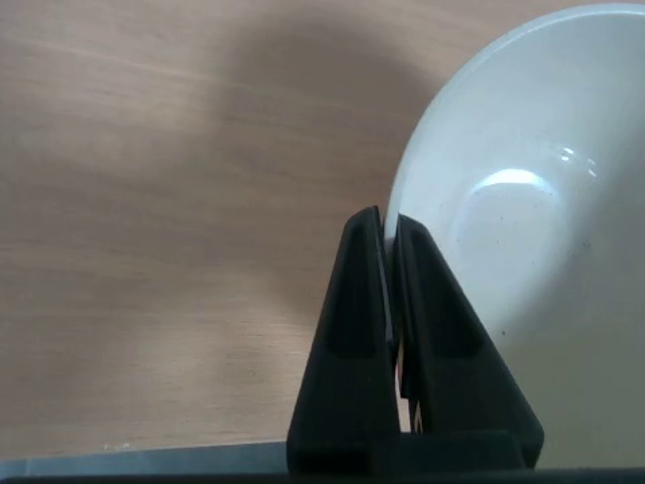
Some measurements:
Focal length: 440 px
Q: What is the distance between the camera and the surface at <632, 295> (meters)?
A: It's 0.16m away.
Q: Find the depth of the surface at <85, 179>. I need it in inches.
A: I'd estimate 6in.
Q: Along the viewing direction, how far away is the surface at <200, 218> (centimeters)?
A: Depth: 17cm.
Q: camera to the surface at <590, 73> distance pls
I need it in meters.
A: The camera is 0.13m from the surface at <590, 73>.
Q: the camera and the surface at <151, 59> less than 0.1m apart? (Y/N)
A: N.
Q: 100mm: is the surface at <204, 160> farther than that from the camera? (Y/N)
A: Y.
